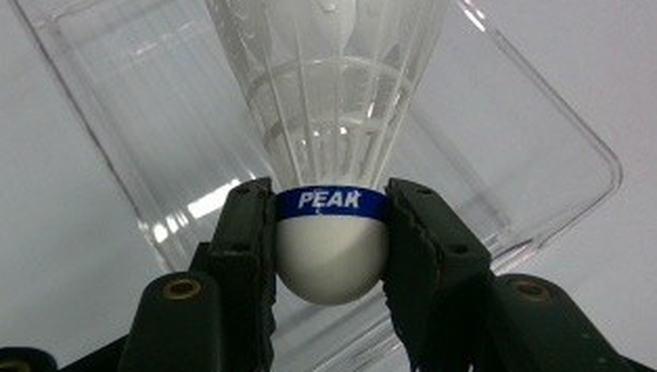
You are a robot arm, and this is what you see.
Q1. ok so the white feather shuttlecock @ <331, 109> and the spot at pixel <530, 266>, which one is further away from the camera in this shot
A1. The spot at pixel <530, 266>

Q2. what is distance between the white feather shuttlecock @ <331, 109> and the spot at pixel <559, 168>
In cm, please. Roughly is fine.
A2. 21 centimeters

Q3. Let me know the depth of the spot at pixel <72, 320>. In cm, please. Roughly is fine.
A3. 20 centimeters

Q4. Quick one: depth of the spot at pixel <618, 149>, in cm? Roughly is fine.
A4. 27 centimeters

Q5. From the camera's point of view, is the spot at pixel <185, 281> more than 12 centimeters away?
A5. No

